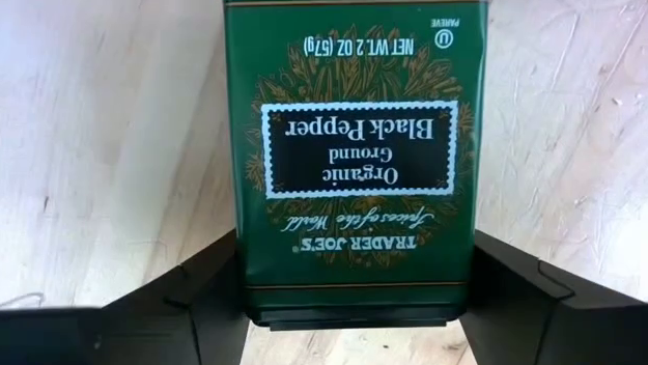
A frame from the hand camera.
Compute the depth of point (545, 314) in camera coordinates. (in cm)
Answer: 6.7 cm
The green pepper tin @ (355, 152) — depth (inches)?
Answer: 2.9 in
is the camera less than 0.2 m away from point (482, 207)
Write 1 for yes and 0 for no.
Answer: 1
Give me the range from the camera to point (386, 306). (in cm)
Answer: 8.0 cm
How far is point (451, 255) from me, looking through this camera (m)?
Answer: 0.078 m
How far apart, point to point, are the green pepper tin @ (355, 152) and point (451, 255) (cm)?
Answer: 3.3 cm
